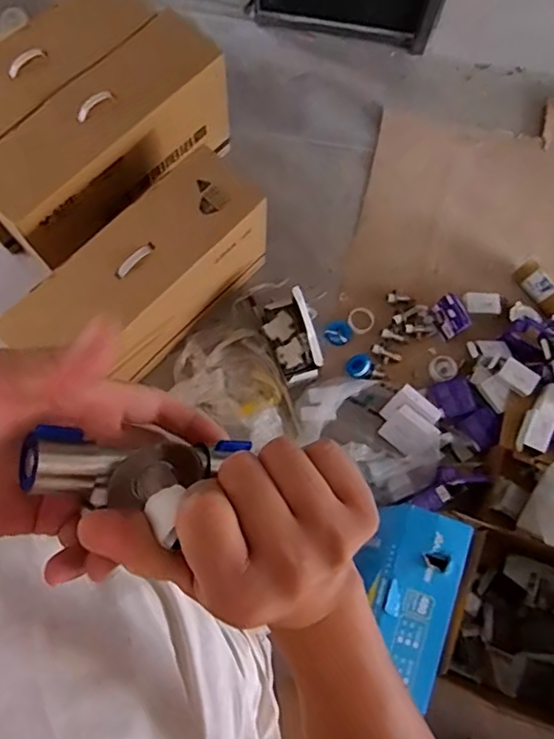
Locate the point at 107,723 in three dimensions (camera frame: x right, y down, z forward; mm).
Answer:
(-83, 172, 276)

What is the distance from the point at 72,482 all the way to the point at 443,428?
1.31 metres

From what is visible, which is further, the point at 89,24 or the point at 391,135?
the point at 391,135

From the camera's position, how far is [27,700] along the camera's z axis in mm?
260

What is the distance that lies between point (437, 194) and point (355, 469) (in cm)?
161.5

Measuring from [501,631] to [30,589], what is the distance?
129.9 centimetres

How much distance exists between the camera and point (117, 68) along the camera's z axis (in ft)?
4.34

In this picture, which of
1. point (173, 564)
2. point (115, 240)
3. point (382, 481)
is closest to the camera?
point (173, 564)

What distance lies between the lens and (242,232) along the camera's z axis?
1.33m

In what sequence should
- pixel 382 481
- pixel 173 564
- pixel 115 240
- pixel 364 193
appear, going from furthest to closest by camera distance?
pixel 364 193
pixel 382 481
pixel 115 240
pixel 173 564

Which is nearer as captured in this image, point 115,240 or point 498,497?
point 115,240

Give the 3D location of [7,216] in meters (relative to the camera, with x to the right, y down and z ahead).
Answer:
(-0.588, -0.334, 1.233)

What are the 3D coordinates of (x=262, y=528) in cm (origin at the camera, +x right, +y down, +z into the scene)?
(-0.6, 6.8, 24.4)

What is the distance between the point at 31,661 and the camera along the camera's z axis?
0.29 meters

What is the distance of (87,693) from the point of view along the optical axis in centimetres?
28.9

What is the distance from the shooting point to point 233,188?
51.12 inches

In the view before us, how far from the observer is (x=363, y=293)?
62.89 inches

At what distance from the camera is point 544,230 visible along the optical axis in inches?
66.85

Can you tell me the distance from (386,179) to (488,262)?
0.39m

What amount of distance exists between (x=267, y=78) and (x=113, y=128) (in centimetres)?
70.2

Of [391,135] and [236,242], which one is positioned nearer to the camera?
[236,242]

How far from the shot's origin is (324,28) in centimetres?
180.5

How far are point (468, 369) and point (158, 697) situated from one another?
1367mm
